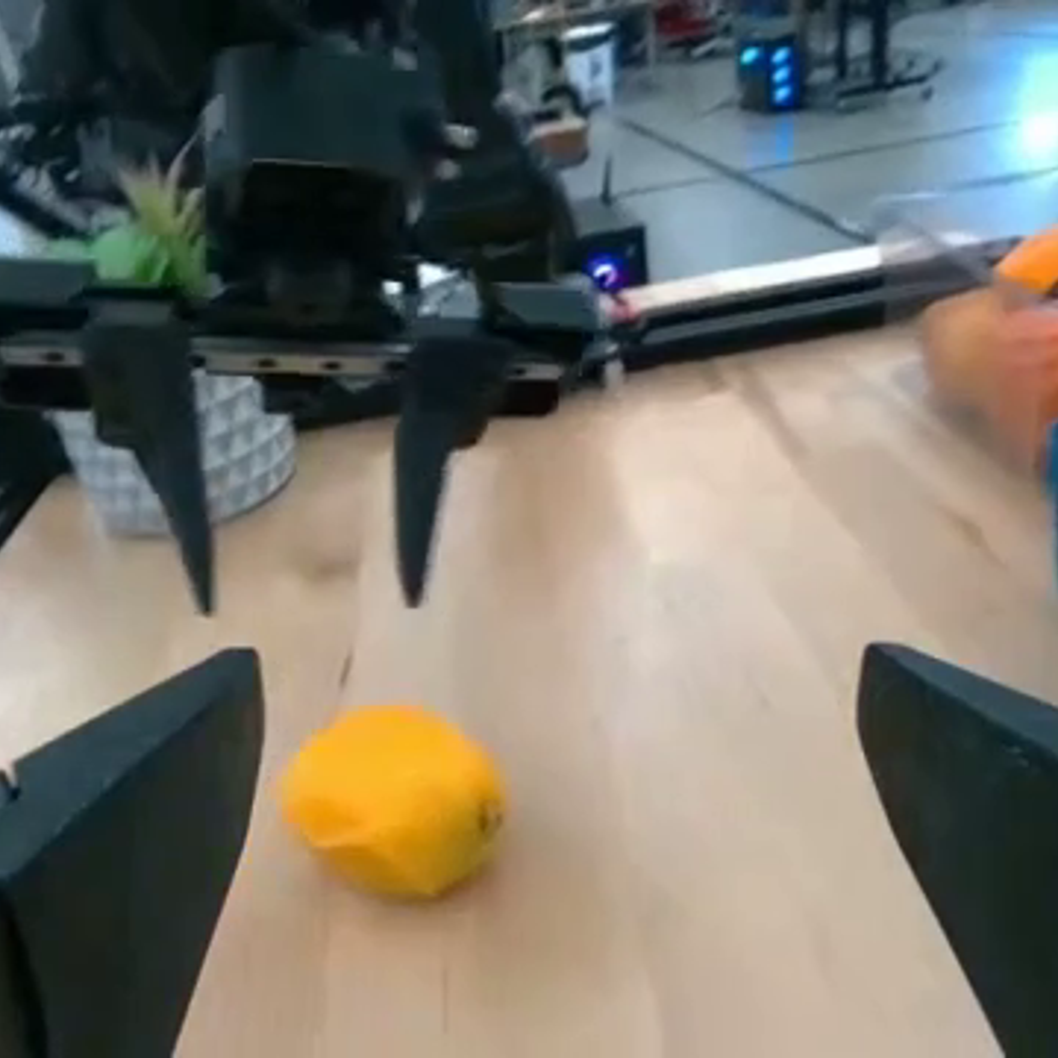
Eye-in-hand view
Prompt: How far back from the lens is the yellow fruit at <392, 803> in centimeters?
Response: approx. 28.6 centimetres

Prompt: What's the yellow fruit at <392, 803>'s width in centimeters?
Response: approx. 6.4 centimetres

